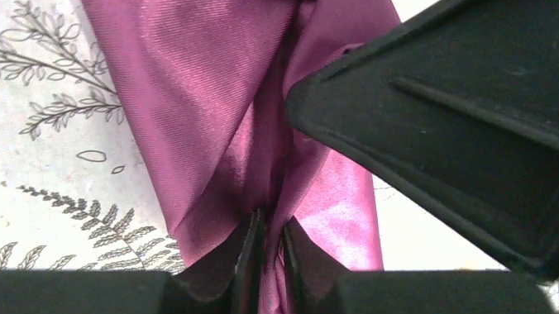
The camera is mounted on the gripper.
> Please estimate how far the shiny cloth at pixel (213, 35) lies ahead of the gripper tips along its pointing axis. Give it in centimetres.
2.9
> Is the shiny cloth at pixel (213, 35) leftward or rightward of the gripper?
left
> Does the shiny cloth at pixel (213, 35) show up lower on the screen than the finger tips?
no
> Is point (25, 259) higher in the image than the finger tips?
no
